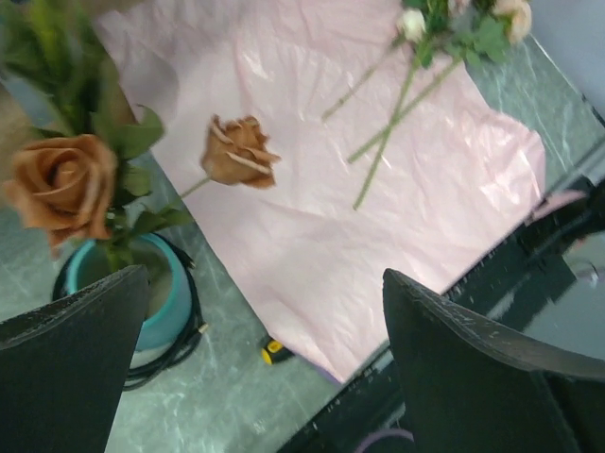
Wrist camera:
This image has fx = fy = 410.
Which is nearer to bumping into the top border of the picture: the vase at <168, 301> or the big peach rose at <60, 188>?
the big peach rose

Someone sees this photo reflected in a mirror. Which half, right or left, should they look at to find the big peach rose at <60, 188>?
right

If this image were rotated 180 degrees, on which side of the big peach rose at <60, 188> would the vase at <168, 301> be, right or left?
left

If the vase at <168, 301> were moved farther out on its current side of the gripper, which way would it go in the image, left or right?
left

